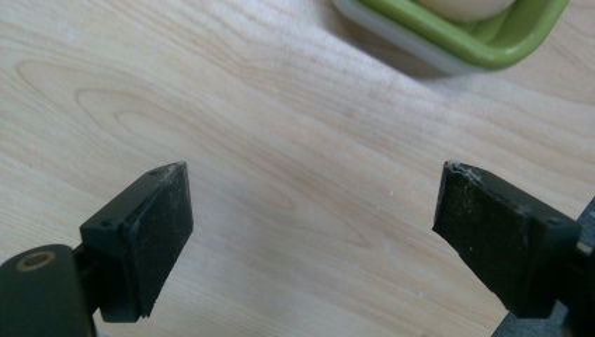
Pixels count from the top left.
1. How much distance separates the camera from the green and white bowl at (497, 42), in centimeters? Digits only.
12.7
